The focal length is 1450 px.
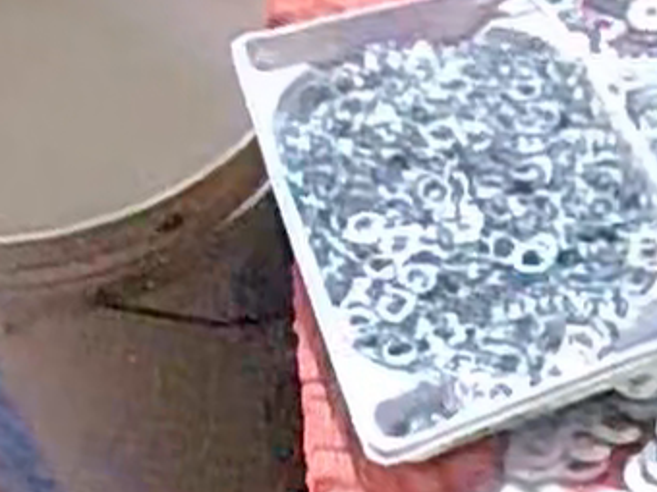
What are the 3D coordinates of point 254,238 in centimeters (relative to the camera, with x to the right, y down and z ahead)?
(-4.0, -0.4, 78.5)

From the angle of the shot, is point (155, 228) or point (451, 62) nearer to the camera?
point (451, 62)

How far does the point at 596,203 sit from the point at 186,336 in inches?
11.86

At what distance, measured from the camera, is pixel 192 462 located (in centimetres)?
90.9

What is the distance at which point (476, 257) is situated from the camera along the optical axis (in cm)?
57.0

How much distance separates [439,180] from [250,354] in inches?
10.31

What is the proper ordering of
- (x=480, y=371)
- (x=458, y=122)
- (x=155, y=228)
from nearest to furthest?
(x=480, y=371)
(x=458, y=122)
(x=155, y=228)

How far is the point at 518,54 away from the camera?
25.30 inches

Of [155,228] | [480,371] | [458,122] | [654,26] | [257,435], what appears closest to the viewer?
[480,371]

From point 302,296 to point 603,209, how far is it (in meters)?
0.12

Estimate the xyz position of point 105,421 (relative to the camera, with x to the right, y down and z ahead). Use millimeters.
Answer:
(-134, 106, 877)

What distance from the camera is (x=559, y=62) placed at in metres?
0.64

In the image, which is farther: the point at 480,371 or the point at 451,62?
the point at 451,62

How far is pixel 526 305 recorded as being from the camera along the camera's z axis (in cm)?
56.0

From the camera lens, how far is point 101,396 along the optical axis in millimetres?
851

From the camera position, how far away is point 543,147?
1.970ft

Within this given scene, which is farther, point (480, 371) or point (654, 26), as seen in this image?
point (654, 26)

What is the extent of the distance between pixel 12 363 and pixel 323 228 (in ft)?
1.02

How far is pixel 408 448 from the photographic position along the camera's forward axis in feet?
1.74

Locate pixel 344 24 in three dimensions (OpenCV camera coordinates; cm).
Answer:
(0.8, -10.1, 66.1)

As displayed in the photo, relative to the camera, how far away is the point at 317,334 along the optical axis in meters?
0.57

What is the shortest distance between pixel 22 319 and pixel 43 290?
28 millimetres

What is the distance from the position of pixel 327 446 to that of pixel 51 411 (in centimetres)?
36.6
